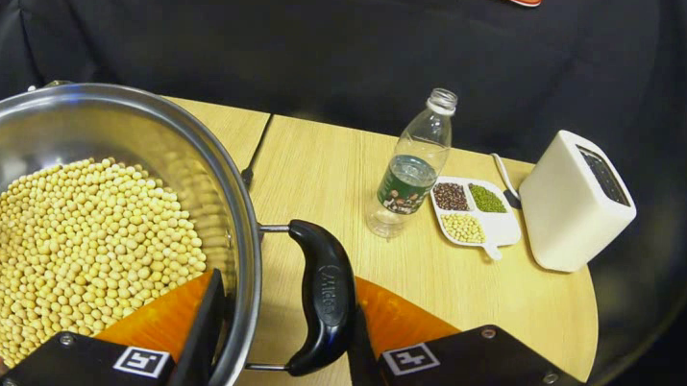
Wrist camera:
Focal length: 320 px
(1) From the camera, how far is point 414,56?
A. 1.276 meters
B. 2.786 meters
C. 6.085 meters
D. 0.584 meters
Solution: D.
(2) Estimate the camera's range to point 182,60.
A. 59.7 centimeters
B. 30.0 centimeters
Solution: A.
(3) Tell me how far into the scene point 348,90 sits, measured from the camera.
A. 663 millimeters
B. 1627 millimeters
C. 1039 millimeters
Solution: A.
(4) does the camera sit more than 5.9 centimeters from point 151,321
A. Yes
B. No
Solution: A.
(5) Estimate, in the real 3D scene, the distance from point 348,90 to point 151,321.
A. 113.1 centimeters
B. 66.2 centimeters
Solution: B.
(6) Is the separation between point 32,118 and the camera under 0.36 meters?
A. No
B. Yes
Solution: B.
